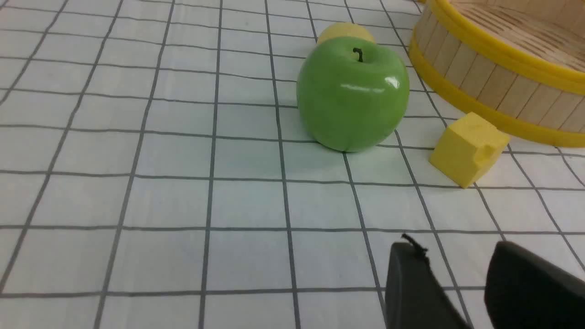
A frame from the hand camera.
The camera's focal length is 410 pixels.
Query: How far off is the basket from whoever took this picture? (Unit: inches)
Result: 12.8 inches
Query: Report the point-to-point distance between the green apple seen at x=352, y=82 and the yellow cube seen at x=472, y=143. (Unit: inches)
Result: 3.7 inches
Query: Tell me how far into the scene the yellow cube sits, measured from the camera. (Unit: inches)
Result: 11.1 inches
Query: What's the actual width across the yellow cube? (Unit: inches)
Result: 1.6 inches
Query: open gripper how much for the green apple? (Unit: inches)
Result: 3.0 inches
Query: How far do you reckon the yellow bun seen at x=342, y=26 is from the basket seen at x=496, y=51? (Unit: inches)
Result: 5.2 inches
